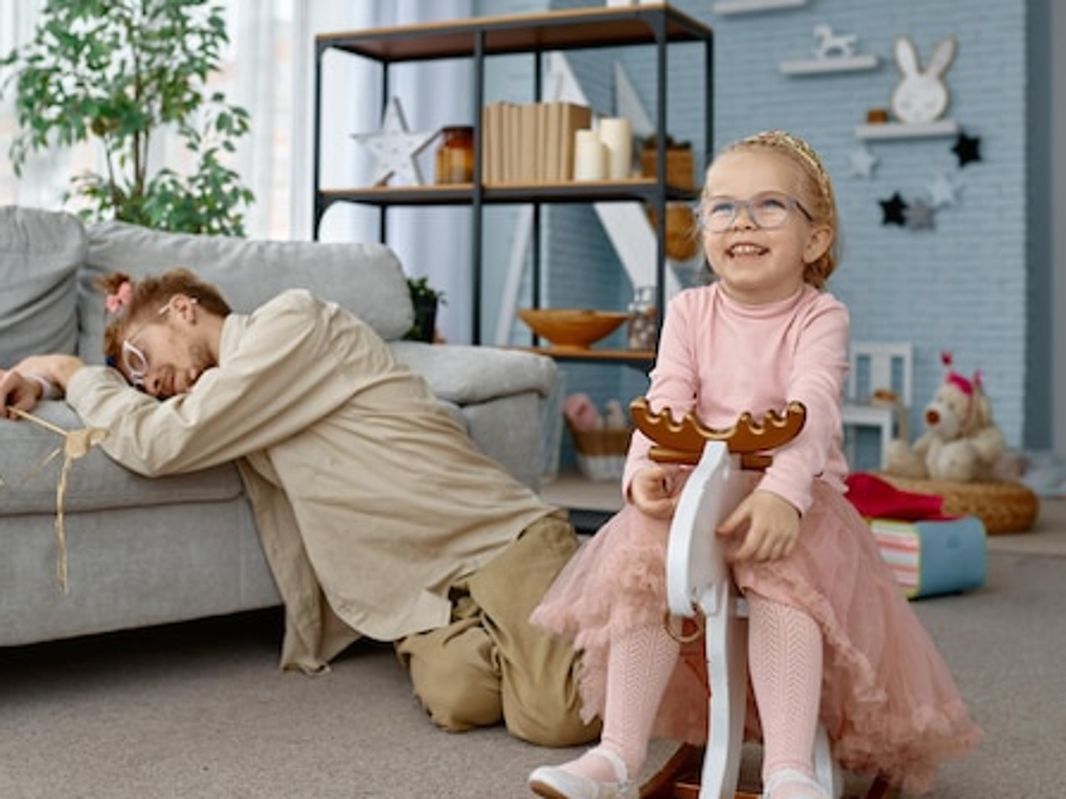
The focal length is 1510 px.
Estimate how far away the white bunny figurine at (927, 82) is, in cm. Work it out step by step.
Edge pixels: (905, 37), (905, 124)
Actual size ~ 35.2 cm
Size in the image = 124 - 37 = 87 px
Depth = focal length * actual size / size in the image = 1510 * 35.2 / 87 = 610.9 cm
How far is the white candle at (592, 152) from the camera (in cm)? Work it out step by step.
Edge pixels: (590, 129), (590, 182)
Actual size ~ 14.1 cm
Size in the image = 182 - 129 = 53 px
Depth = focal length * actual size / size in the image = 1510 * 14.1 / 53 = 401.7 cm
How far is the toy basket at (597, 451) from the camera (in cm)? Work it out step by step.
Edge pixels: (569, 434), (632, 434)
Actual size ~ 24.4 cm
Size in the image = 632 - 569 = 63 px
Depth = focal length * actual size / size in the image = 1510 * 24.4 / 63 = 584.8 cm
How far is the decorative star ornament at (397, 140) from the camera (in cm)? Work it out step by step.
Edge pixels: (394, 95), (394, 185)
Actual size ~ 26.2 cm
Size in the image = 185 - 95 = 90 px
Depth = focal length * actual size / size in the image = 1510 * 26.2 / 90 = 439.6 cm
